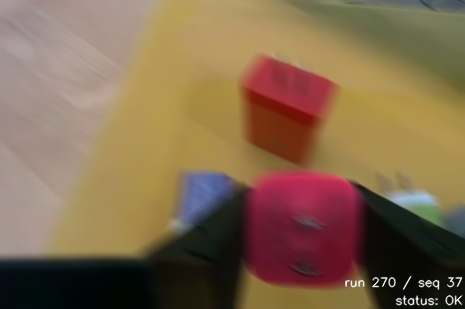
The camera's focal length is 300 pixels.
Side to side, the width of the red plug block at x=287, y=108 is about 4 cm.
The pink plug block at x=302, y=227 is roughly 3 cm across.
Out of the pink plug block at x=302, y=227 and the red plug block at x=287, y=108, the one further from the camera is the red plug block.
